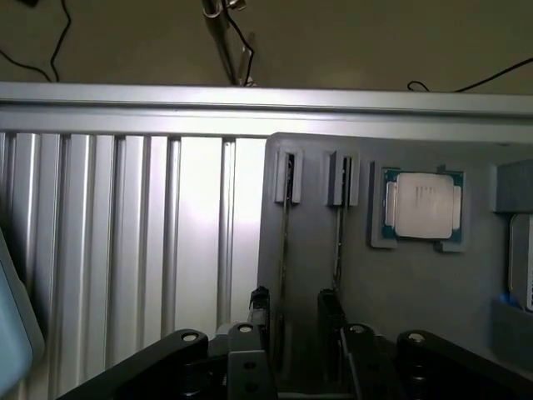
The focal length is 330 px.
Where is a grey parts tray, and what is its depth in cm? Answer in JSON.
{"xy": [415, 285], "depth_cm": 22.3}
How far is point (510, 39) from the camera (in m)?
1.055
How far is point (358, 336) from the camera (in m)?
0.100
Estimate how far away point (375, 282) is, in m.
0.223
